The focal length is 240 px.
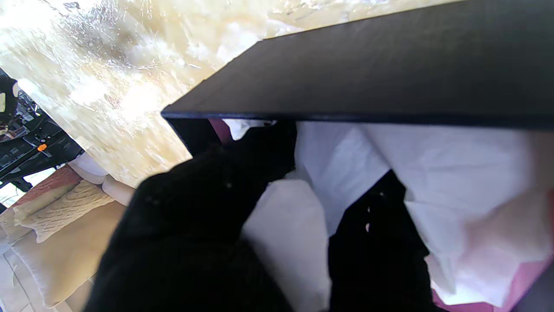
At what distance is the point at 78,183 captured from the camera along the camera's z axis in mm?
742

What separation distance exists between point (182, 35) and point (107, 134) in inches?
14.29

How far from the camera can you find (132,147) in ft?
1.339

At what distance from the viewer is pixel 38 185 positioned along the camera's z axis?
791 mm

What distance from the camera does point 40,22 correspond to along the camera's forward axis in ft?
0.889

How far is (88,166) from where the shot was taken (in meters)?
0.793

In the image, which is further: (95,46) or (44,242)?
(44,242)

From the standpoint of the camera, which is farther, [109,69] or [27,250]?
[27,250]

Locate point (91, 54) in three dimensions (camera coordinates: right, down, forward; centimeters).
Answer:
(-20.2, -11.6, 25.8)

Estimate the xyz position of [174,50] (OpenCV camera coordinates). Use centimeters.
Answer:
(-7.9, -8.6, 18.5)

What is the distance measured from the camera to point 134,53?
0.707 ft

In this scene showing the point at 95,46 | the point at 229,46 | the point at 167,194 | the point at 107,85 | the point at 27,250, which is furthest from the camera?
the point at 27,250

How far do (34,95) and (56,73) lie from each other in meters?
0.268

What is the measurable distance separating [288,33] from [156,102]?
18.6 cm

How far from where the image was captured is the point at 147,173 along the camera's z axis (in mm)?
471

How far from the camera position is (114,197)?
637 mm
